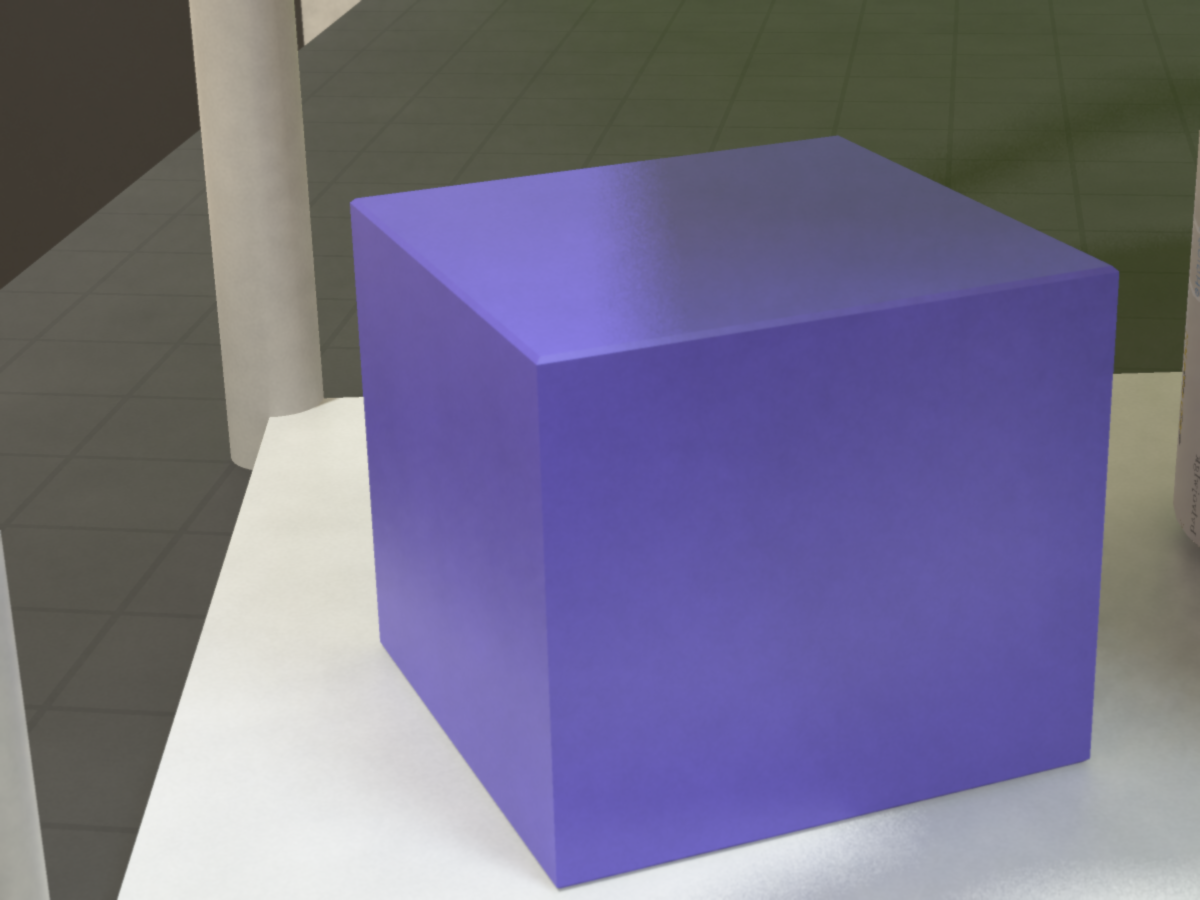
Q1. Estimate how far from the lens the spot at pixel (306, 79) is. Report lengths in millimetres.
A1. 879 millimetres

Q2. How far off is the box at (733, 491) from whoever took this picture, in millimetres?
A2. 321 millimetres

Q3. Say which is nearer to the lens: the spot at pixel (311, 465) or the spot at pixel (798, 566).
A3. The spot at pixel (798, 566)

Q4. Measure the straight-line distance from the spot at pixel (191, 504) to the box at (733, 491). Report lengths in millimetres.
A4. 209 millimetres

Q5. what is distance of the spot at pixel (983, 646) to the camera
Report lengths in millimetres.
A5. 347 millimetres

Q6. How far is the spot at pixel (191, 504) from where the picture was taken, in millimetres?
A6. 501 millimetres

